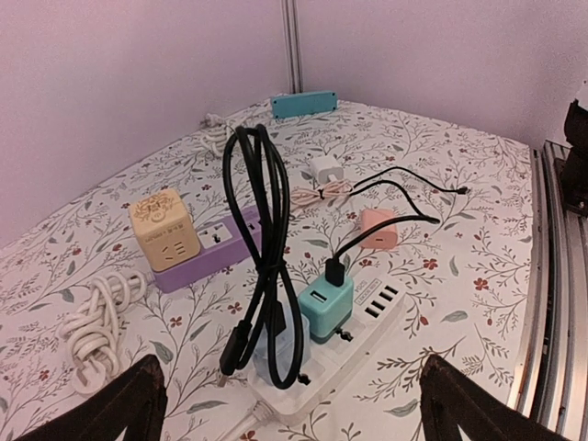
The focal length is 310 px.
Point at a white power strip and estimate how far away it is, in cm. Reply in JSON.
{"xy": [378, 298], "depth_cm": 26.0}
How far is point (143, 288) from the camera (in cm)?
30.9
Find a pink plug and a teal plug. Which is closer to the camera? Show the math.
Pink plug: pixel (384, 239), depth ≈ 34.1 cm
Teal plug: pixel (325, 302), depth ≈ 20.9 cm
Comparison: 20.9 < 34.1
Closer: teal plug
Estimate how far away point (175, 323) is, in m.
0.287
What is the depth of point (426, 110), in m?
0.739
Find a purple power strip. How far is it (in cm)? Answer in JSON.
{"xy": [221, 254], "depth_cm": 33.4}
